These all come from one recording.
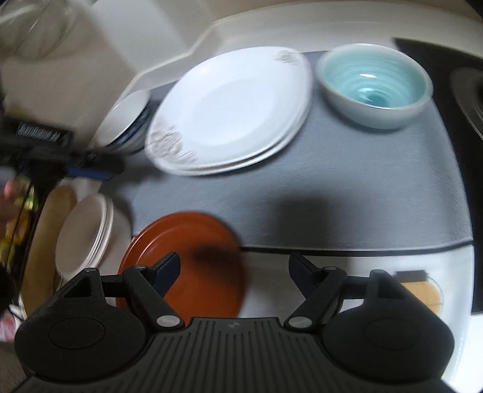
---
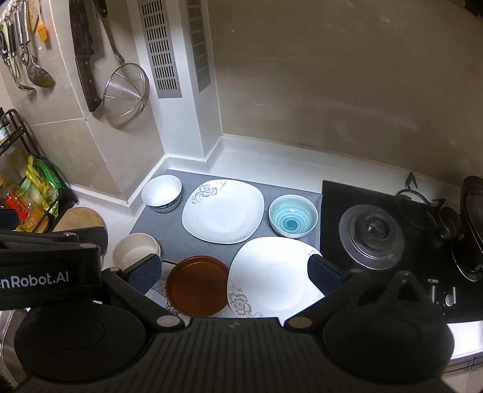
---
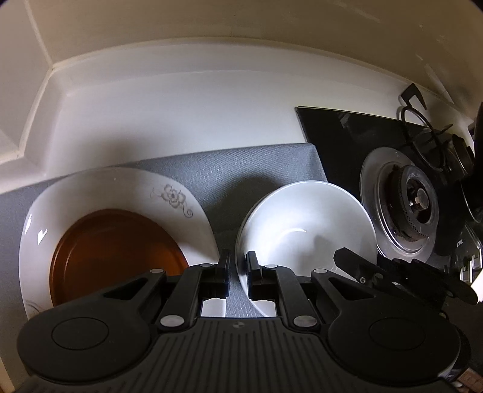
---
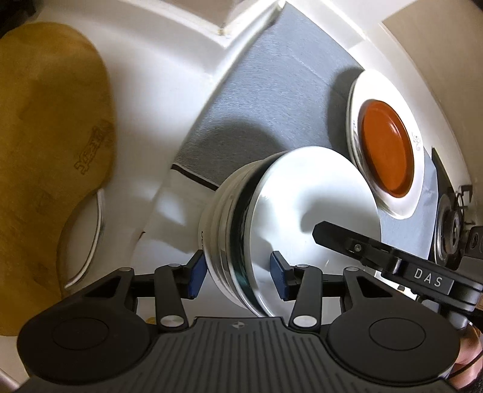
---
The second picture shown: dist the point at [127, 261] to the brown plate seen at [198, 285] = 20.4 cm
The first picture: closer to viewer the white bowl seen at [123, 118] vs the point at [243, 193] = the point at [243, 193]
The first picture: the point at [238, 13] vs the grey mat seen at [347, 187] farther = the point at [238, 13]
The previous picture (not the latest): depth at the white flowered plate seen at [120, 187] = 17.4 cm
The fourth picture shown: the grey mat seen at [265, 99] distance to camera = 22.0 cm
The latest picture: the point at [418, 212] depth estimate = 34.8 cm
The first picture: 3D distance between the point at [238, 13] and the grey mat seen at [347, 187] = 44.8 cm
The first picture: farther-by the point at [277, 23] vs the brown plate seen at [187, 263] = 14.4 cm
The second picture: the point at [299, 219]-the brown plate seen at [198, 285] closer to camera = the brown plate seen at [198, 285]
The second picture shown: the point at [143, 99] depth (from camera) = 48.2 cm
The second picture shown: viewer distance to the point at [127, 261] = 51.9 cm
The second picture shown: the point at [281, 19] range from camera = 43.5 cm
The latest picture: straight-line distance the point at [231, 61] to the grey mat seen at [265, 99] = 5.6 cm
